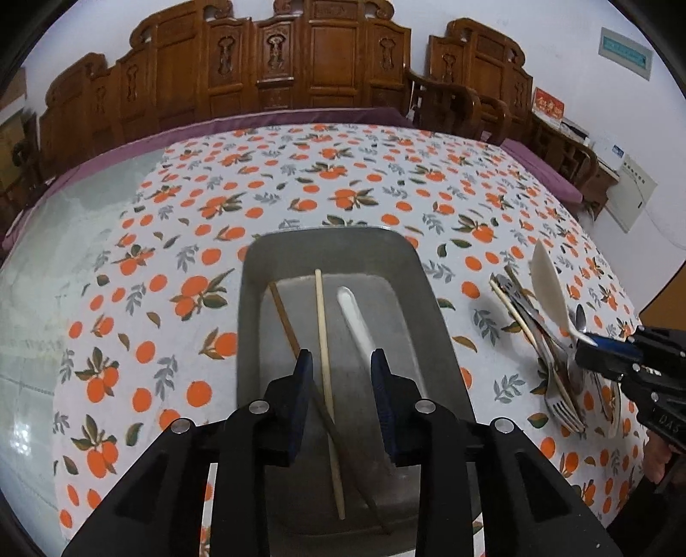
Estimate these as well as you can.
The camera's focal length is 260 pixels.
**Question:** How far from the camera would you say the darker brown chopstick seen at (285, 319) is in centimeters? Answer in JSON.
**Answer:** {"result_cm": 20}

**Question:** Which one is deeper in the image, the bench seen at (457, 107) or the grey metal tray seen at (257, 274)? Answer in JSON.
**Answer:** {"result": "bench"}

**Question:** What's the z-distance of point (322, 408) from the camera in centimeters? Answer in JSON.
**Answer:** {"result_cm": 16}

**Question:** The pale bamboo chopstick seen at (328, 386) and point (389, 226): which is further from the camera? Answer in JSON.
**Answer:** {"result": "point (389, 226)"}

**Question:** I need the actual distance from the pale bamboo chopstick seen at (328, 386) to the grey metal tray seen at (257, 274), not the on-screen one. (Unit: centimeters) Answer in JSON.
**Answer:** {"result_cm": 10}

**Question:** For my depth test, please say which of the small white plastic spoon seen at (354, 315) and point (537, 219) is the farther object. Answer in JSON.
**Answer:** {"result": "point (537, 219)"}

